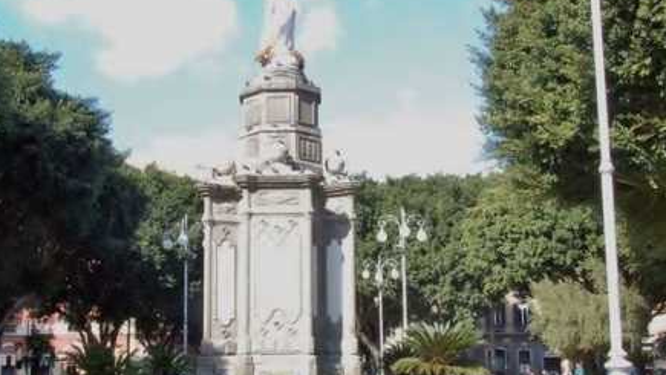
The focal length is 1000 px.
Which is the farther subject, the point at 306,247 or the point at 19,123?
the point at 19,123

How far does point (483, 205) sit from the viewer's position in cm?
5361

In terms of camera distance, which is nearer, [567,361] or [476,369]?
[476,369]

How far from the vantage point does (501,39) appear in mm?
24208

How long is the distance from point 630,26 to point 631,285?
93.9 ft

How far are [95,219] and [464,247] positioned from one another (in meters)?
24.0

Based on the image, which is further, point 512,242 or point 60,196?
point 512,242

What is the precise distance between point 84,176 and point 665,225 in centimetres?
1978

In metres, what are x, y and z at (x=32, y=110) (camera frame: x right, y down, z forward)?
(-10.46, -2.67, 34.50)

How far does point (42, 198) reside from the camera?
112ft

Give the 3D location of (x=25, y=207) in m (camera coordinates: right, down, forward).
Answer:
(-10.75, 0.70, 34.59)

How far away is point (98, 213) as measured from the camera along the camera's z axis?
40277 millimetres

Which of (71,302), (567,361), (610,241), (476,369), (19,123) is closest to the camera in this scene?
(610,241)

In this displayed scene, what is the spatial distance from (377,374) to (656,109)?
27.8m

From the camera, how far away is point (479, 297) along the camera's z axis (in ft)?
184

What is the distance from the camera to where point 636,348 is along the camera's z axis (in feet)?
144

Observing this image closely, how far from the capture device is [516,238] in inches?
2016

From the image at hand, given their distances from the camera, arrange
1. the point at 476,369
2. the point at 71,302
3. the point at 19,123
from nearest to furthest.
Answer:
1. the point at 476,369
2. the point at 19,123
3. the point at 71,302

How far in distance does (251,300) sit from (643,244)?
11735mm

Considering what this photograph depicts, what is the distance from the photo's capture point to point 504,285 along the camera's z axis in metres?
52.2

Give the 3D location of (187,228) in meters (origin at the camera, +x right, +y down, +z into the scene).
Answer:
(-8.09, 2.30, 55.29)

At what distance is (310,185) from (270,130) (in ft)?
6.93

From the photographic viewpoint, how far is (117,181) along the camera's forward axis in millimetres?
42180
